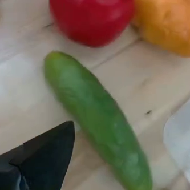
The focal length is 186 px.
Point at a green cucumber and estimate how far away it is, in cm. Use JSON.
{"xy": [97, 116], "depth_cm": 15.4}
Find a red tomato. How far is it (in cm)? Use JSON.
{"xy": [90, 16], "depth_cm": 13.2}
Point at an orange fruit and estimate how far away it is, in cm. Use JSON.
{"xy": [174, 22], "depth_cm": 16.7}
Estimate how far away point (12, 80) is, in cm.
16.1
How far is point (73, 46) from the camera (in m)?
0.181
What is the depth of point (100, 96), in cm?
15.6
